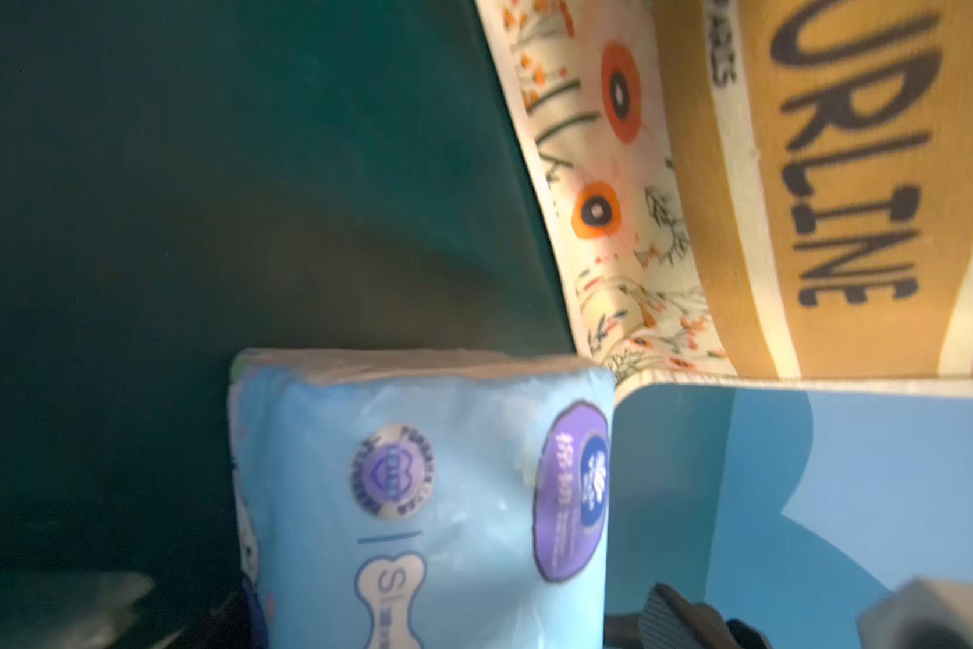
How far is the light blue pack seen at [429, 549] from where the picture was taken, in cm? 7.4 cm
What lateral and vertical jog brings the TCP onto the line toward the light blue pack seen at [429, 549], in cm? Left by 0.5 cm / up by 2.4 cm
